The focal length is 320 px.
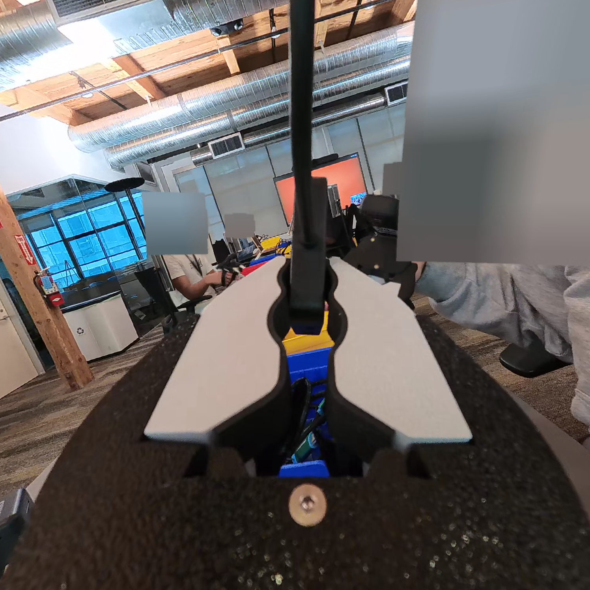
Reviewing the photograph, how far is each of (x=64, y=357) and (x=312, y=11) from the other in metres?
4.05

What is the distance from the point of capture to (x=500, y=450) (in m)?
0.06

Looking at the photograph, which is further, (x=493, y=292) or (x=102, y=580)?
(x=493, y=292)

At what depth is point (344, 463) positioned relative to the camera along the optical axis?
0.31 metres

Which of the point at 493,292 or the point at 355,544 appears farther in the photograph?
the point at 493,292

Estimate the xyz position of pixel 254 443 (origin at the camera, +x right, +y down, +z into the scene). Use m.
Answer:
(-0.009, 0.033, 0.073)

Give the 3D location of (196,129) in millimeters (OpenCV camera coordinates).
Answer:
(-1522, -2595, 4919)

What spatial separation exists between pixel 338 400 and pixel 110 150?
20.237 feet

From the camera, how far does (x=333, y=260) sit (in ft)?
0.40

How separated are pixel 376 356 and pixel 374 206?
0.937 ft

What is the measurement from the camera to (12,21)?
2093mm

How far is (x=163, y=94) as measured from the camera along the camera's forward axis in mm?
4653

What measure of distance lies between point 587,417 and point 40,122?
5.62m

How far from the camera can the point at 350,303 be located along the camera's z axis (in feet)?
0.33

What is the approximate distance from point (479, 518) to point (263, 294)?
0.249 feet

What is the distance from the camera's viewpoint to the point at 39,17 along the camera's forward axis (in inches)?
82.51

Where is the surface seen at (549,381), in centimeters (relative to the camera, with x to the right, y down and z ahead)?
(112.0, 37.5, 137.0)

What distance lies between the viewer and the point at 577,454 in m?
0.30

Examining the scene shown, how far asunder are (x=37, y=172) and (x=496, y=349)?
5359mm

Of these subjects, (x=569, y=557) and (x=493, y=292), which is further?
(x=493, y=292)

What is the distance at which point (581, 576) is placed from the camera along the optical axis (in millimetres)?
46
